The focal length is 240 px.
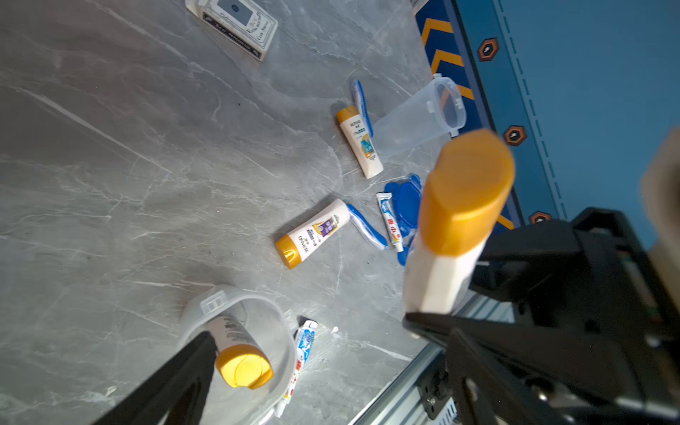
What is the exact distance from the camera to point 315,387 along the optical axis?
1.065 feet

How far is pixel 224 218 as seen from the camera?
0.30 meters

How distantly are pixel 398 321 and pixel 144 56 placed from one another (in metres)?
0.51

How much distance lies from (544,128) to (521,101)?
2.90 inches

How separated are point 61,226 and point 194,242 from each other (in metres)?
0.11

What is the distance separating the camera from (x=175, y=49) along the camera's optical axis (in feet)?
0.97

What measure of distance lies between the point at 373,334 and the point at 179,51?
46.6 centimetres

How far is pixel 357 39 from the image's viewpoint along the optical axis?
1.571 ft

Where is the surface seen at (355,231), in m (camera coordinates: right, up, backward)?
(0.039, -0.036, -0.400)

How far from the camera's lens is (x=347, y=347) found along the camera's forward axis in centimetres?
35.9

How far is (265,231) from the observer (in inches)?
12.62

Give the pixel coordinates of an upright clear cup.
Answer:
(271, 329)

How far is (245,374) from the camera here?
175mm

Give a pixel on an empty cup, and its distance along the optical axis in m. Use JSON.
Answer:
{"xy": [415, 118], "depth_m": 0.365}

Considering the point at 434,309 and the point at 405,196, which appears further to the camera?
the point at 405,196

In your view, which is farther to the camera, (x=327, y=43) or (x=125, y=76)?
(x=327, y=43)

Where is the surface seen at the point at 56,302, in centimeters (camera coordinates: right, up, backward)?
(-24.7, -7.9, -21.2)

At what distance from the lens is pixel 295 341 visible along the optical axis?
314 mm

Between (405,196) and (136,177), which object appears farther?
(405,196)
